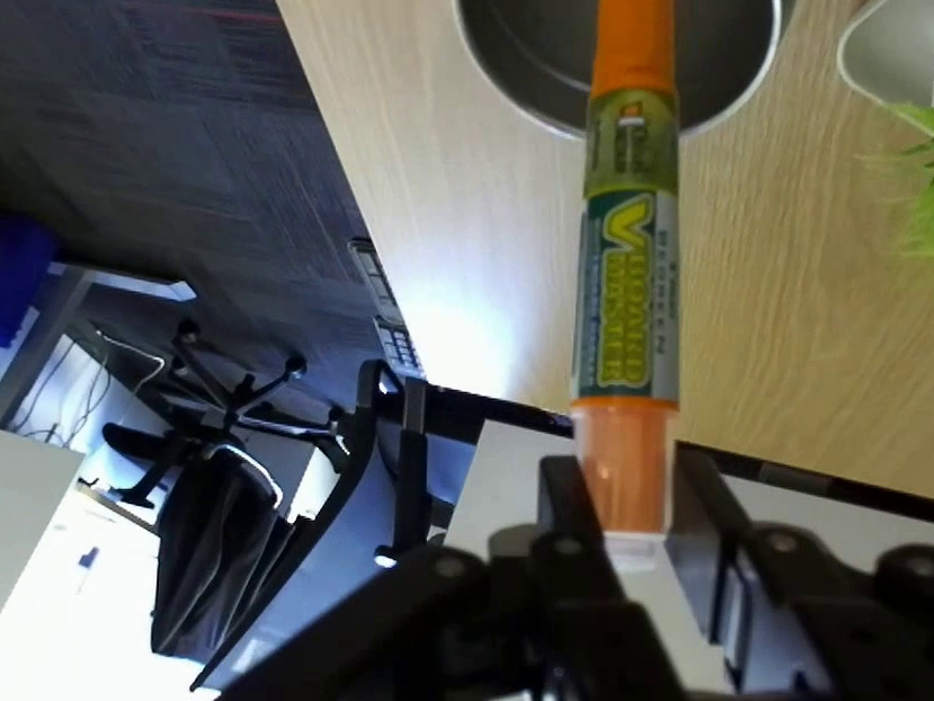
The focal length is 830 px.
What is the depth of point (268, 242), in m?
2.099
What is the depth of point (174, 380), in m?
3.049
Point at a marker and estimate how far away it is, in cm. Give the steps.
Position in the image: (624, 339)
Endpoints: (579, 266), (677, 267)
Size in the image = √((677 − 579)² + (267 − 266)²) = 98 px
Physical size ≈ 2.0 cm
Distance from the camera = focal length × physical size ÷ size in the image = 830 × 2.0 ÷ 98 = 16.9 cm
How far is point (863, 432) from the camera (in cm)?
59.8
